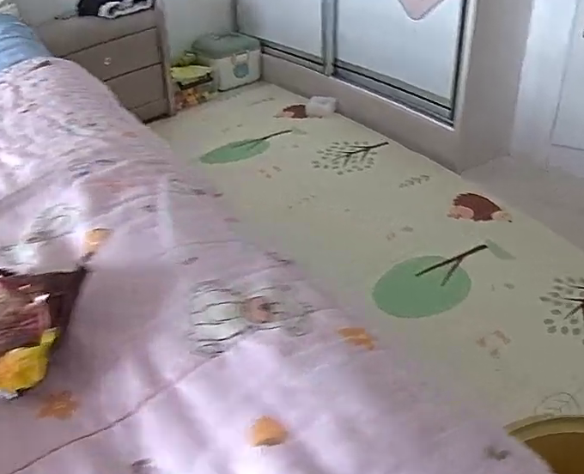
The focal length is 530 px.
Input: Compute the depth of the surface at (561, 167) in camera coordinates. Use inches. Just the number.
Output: 54
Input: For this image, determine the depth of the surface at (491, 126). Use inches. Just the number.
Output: 55
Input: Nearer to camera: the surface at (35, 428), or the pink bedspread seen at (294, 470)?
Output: pink bedspread seen at (294, 470)
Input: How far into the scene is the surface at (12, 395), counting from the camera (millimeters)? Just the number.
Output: 193
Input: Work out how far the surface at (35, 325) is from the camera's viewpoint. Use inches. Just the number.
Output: 8
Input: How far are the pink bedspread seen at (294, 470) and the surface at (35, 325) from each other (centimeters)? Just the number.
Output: 13
